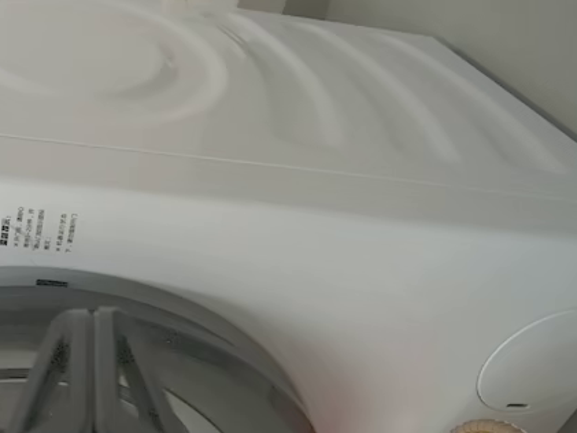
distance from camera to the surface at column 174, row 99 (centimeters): 55
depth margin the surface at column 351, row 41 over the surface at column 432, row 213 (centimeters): 33
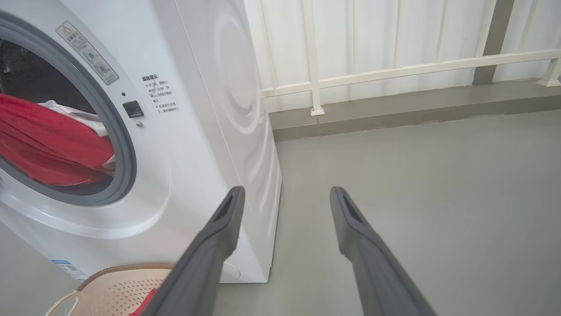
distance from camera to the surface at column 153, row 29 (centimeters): 23
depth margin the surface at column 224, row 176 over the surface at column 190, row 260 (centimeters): 28
